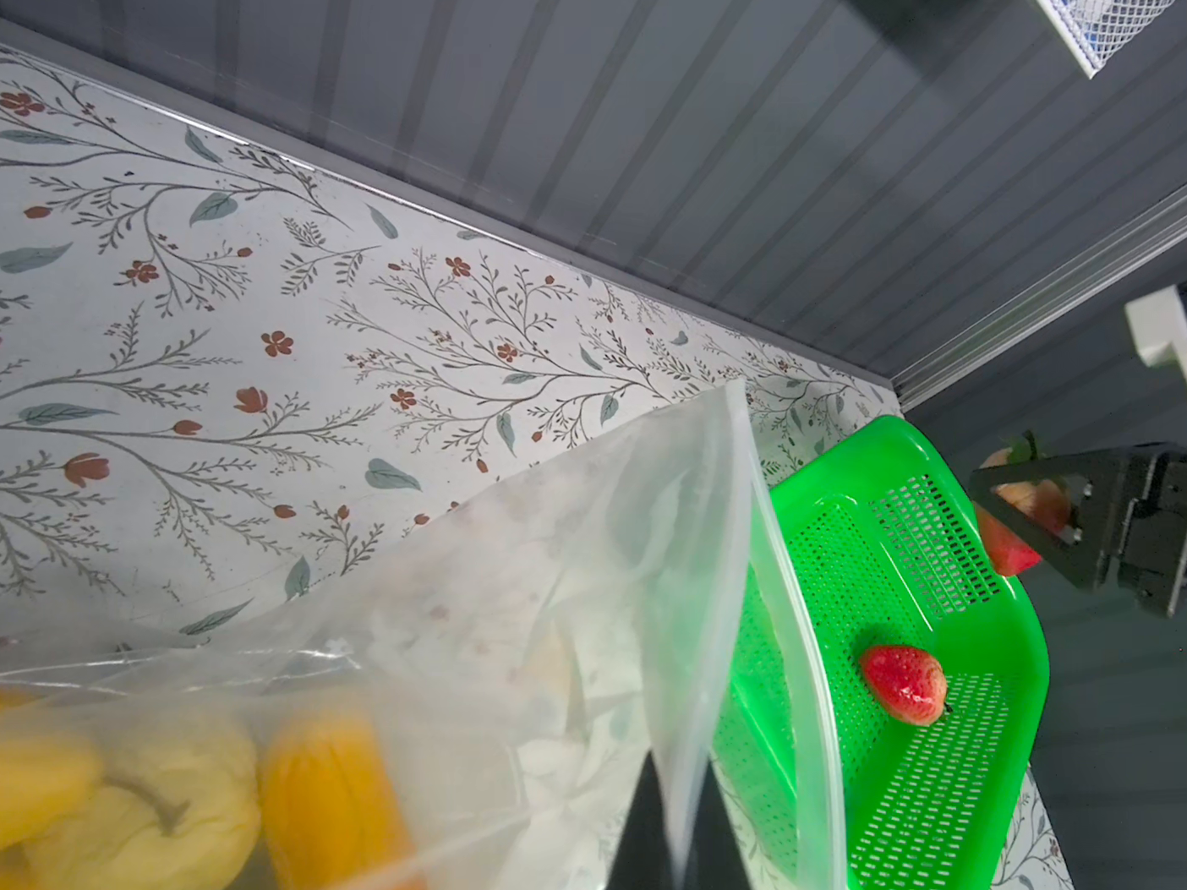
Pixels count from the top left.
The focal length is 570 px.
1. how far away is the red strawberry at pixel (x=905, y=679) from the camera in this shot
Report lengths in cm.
Depth: 48.3 centimeters.
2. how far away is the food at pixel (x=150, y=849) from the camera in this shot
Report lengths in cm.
Depth: 19.2 centimeters.
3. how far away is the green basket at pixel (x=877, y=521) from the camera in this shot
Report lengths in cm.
Depth: 60.5 centimeters.
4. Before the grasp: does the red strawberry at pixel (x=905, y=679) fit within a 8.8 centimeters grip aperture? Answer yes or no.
Yes.
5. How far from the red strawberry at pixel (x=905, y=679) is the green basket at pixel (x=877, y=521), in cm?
Just about 16.6 centimeters.
